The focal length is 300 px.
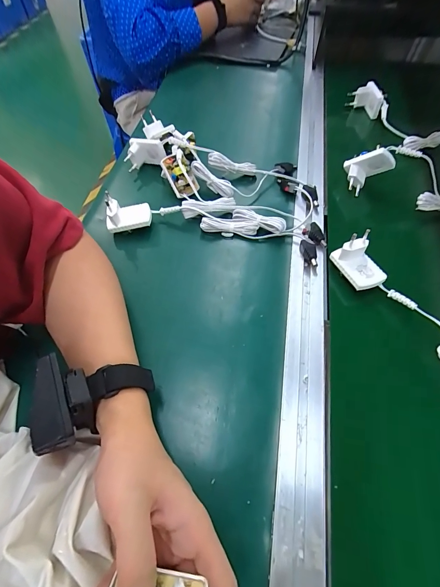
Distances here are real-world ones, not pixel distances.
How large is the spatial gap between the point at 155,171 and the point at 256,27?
2.081 ft

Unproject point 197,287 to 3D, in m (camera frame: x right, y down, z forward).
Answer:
(-0.028, -0.008, 0.367)

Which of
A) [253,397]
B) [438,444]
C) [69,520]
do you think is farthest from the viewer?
[438,444]

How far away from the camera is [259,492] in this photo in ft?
0.837

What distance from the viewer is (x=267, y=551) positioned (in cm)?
23.2

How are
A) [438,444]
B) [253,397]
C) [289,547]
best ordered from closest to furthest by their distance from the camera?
[289,547]
[253,397]
[438,444]

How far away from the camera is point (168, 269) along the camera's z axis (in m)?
0.381

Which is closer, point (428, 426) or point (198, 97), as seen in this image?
point (428, 426)

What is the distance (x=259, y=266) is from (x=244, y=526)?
262mm

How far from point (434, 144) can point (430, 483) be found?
0.511m

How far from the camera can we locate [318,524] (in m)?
0.250

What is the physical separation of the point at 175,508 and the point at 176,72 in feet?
2.801

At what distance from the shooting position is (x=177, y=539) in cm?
18.8

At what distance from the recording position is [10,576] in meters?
0.200

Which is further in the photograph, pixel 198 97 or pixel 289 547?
pixel 198 97

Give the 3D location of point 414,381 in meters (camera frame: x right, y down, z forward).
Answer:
(0.254, 0.115, 0.402)

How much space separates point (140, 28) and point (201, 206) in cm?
52.6

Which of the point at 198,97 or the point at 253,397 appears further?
the point at 198,97

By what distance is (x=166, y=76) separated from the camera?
748 mm

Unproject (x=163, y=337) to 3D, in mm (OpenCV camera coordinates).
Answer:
(-64, 49, 336)

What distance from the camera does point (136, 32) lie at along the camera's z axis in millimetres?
656

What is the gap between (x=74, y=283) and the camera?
285 mm

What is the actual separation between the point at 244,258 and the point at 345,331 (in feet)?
0.550
